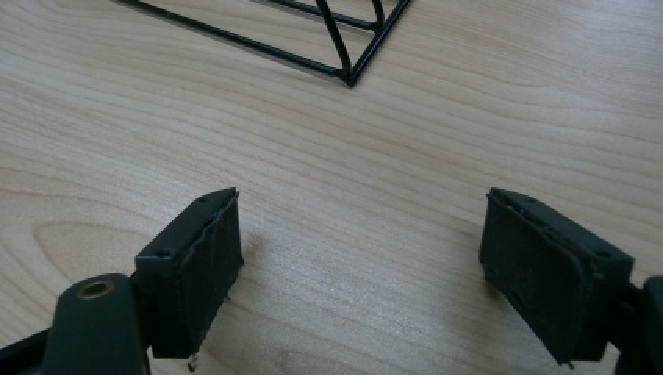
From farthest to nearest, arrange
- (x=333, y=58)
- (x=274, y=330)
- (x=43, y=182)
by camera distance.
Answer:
(x=333, y=58) > (x=43, y=182) > (x=274, y=330)

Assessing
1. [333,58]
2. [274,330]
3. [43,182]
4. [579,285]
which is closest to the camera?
[579,285]

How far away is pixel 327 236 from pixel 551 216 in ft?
0.200

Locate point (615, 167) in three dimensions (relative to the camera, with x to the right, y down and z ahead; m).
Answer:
(0.101, -0.007, 0.120)

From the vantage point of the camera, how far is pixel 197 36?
156 millimetres

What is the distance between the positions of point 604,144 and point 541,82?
0.034 m

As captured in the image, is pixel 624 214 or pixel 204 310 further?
pixel 624 214

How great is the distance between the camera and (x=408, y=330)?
9.5cm

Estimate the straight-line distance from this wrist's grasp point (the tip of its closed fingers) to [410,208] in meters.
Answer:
0.018

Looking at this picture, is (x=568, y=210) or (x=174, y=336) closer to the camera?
(x=174, y=336)

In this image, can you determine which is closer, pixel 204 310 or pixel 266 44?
pixel 204 310

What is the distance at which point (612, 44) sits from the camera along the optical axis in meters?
0.150

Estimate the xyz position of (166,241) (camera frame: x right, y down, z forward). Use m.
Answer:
(-0.032, 0.010, 0.065)

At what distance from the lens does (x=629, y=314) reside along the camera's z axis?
59mm

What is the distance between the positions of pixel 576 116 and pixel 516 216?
8.3cm

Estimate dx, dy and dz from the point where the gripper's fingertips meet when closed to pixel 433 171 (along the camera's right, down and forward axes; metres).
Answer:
(0.028, -0.014, 0.007)

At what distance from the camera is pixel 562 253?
0.211 ft

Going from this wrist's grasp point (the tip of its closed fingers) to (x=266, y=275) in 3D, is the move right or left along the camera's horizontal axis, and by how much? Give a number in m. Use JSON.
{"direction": "left", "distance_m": 0.028}

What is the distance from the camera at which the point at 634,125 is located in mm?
128

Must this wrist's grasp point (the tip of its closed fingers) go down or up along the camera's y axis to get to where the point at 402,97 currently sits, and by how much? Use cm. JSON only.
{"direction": "up", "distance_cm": 4.5}

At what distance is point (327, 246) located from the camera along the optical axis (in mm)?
107

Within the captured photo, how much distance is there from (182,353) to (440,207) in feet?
0.279

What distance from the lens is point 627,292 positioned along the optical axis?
61 mm

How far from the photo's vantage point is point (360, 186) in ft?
0.384

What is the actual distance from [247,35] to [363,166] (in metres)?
0.087

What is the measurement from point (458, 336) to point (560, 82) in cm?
11.4

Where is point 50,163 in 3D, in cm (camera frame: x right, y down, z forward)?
(-10.2, -0.9, 12.3)
